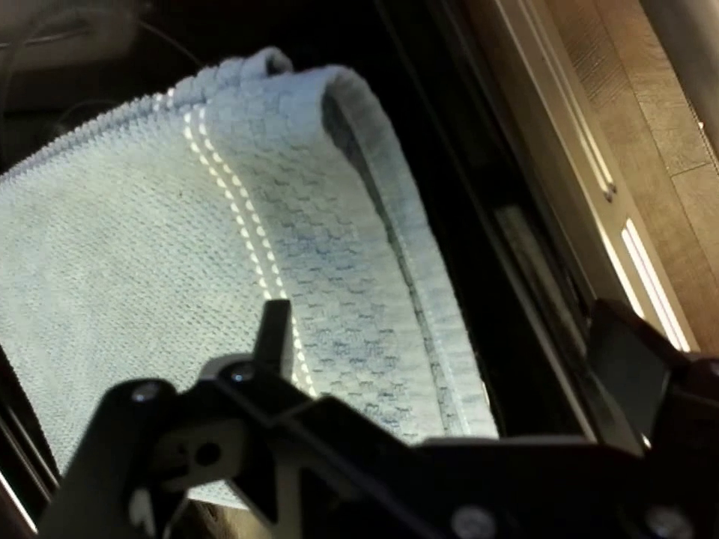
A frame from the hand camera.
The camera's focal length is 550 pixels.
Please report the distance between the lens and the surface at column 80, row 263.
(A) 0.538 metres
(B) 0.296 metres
B

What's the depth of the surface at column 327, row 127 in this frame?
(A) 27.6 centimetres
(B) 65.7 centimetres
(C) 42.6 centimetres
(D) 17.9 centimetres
D

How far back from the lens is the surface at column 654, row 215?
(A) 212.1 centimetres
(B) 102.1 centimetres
B

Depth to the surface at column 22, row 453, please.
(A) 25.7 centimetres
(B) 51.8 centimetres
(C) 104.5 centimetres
B

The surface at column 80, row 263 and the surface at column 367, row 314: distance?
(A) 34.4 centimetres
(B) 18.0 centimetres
B

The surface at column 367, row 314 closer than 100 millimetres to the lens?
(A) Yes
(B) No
B

